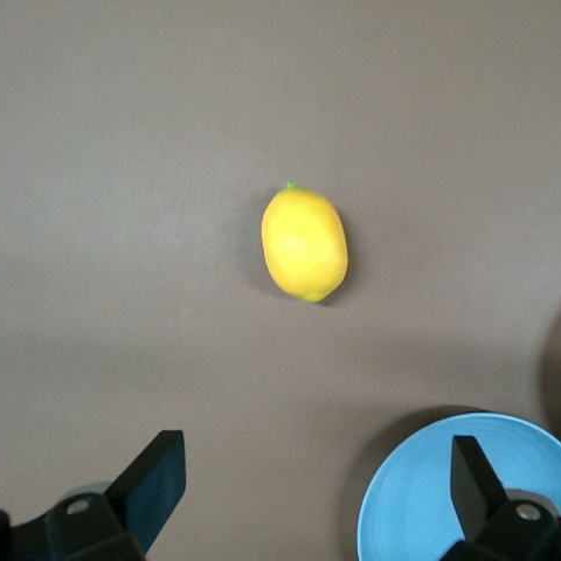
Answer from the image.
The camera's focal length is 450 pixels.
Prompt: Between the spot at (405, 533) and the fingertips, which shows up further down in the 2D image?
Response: the spot at (405, 533)

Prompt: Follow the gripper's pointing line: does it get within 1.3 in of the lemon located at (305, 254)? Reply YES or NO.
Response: NO

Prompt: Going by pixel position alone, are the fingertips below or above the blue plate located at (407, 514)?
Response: above

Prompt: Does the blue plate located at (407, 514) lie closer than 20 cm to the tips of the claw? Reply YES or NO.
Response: NO

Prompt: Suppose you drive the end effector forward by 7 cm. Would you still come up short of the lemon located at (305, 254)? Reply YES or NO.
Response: YES

